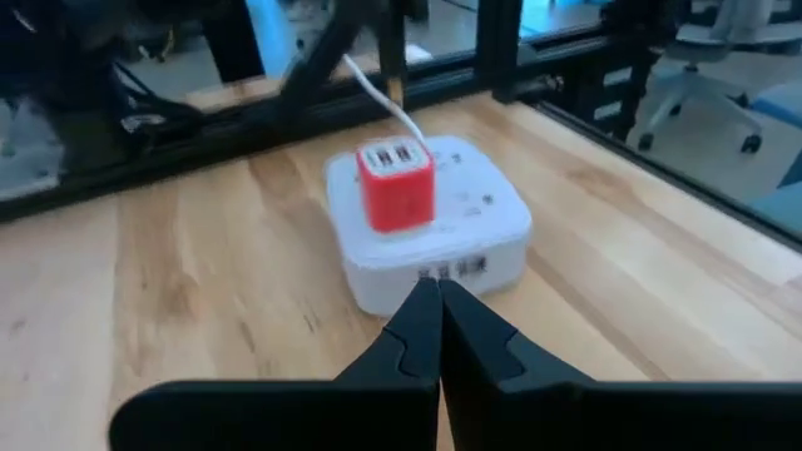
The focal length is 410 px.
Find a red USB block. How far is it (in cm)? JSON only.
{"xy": [394, 158], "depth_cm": 18.7}
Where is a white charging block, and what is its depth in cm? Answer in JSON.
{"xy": [466, 248], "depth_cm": 19.3}
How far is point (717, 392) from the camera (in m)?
0.034
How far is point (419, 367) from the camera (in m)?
0.061
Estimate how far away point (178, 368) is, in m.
0.196
